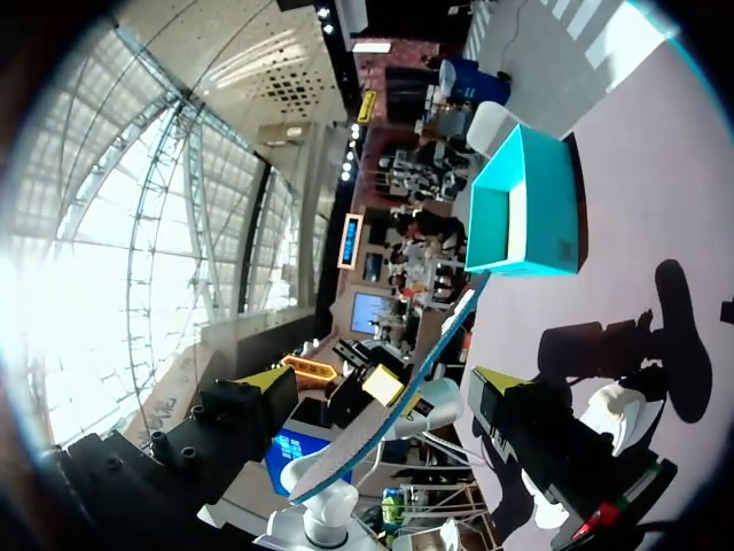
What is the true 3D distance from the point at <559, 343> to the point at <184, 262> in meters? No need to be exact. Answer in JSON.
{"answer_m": 5.3}

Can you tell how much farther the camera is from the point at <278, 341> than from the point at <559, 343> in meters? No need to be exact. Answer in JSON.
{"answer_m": 5.7}

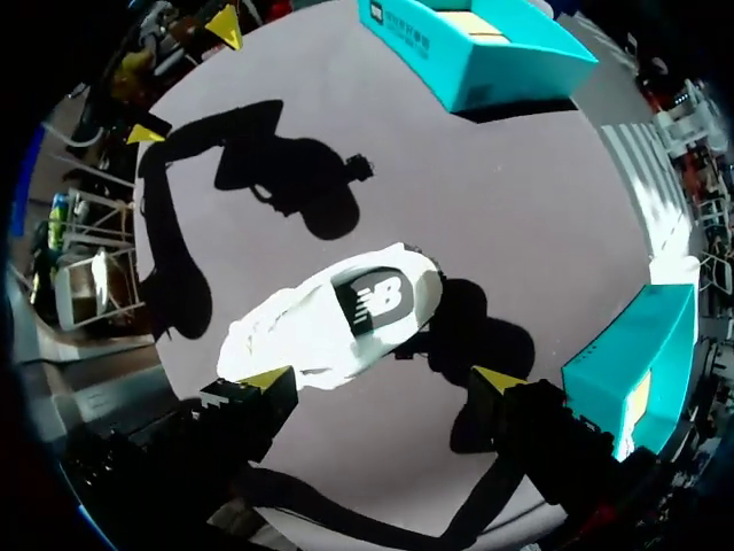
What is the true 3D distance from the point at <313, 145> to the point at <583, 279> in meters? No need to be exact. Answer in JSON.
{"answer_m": 0.4}

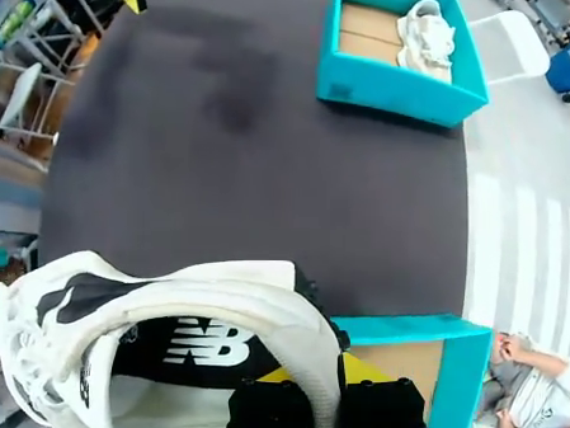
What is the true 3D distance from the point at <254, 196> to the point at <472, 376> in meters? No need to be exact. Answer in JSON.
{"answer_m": 0.5}

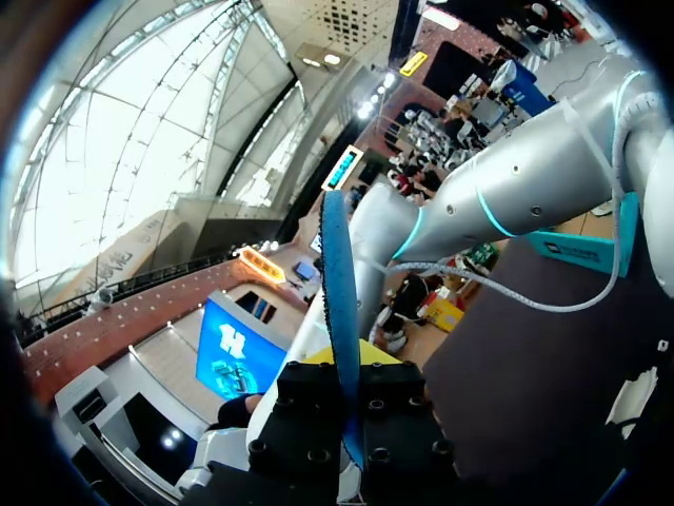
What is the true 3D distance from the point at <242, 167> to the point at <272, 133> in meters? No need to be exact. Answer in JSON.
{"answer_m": 1.1}

